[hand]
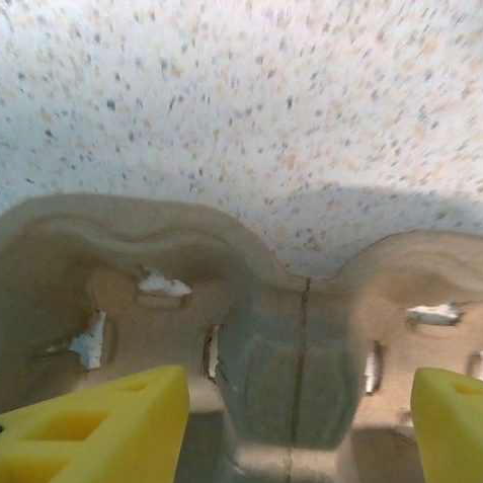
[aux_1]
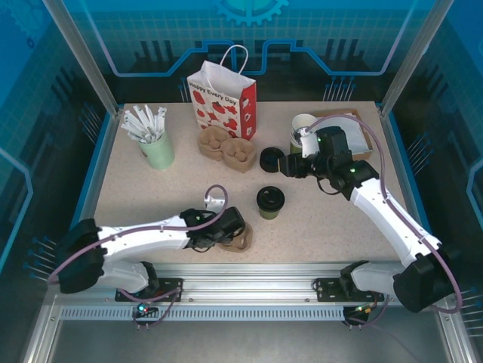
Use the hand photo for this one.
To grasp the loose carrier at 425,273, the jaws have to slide right.
